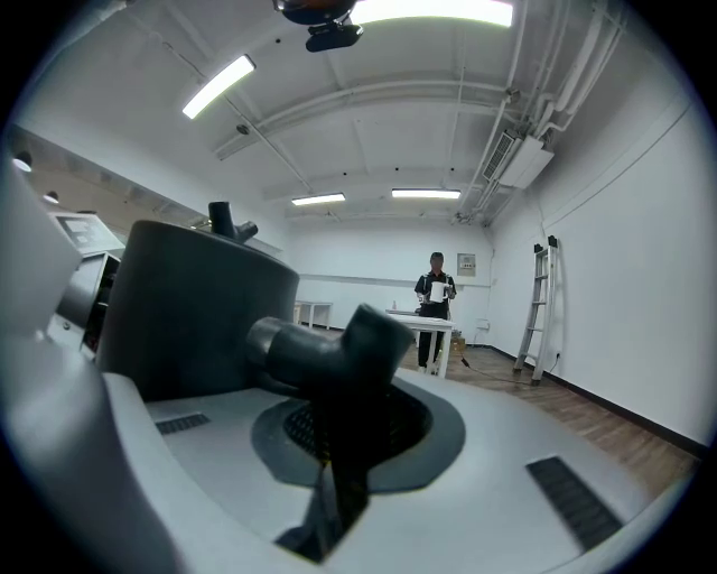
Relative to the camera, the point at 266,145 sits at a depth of 2584mm.
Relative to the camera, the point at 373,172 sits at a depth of 3270mm.
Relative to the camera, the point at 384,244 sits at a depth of 4600mm.
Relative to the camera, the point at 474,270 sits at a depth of 3832mm.
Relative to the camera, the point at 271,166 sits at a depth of 3214mm.
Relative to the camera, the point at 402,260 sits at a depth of 4409mm.
